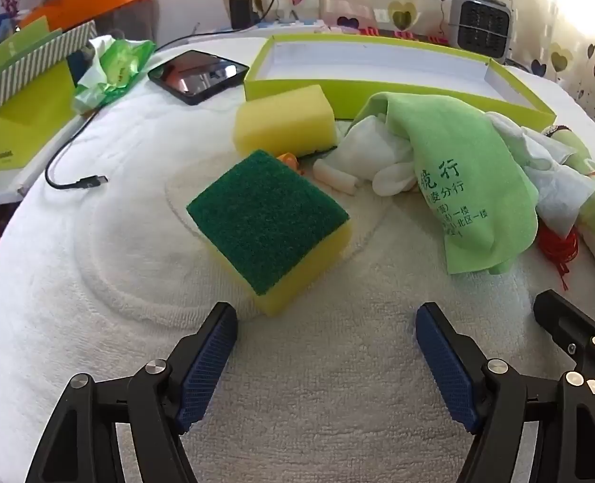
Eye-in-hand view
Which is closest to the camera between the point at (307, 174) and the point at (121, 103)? point at (307, 174)
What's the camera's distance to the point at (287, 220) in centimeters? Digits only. 11.0
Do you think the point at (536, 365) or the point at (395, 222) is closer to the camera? point at (536, 365)
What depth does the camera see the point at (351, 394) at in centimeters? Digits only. 9.7
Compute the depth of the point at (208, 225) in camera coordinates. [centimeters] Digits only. 11.4
